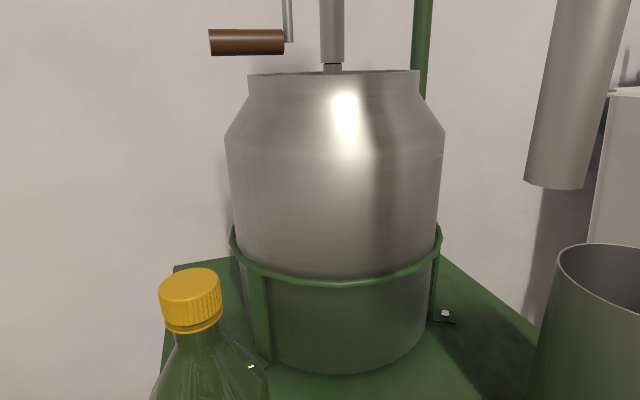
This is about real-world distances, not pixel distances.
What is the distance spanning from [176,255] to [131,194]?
141mm

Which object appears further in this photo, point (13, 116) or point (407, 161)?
point (13, 116)

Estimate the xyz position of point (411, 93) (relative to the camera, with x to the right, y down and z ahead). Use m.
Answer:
(0.086, -0.100, 0.329)

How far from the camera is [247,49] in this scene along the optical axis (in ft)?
1.085

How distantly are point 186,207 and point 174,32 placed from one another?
11.50 inches

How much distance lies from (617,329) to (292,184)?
239mm

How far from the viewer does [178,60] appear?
1.838 feet

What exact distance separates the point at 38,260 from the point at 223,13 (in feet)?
1.696

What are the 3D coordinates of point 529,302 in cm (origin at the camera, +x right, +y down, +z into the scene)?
(63.3, 31.0, 105.7)

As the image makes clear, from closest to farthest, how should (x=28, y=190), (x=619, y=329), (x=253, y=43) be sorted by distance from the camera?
1. (x=619, y=329)
2. (x=253, y=43)
3. (x=28, y=190)

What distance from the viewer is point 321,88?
0.964 ft

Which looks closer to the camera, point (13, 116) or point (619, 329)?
point (619, 329)

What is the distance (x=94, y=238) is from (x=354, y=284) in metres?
0.517

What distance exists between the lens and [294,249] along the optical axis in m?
0.322

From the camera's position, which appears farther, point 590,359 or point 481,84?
point 481,84

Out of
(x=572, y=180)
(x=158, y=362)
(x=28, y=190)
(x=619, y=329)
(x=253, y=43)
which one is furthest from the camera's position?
(x=158, y=362)

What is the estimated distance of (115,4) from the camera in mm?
512

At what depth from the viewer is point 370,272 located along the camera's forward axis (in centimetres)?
32.7

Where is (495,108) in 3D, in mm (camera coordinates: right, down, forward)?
(391, -204, 781)

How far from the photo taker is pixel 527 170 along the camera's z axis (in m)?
0.146

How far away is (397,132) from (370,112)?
0.029m

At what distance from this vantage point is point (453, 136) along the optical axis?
771 millimetres

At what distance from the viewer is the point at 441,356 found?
1.287 ft
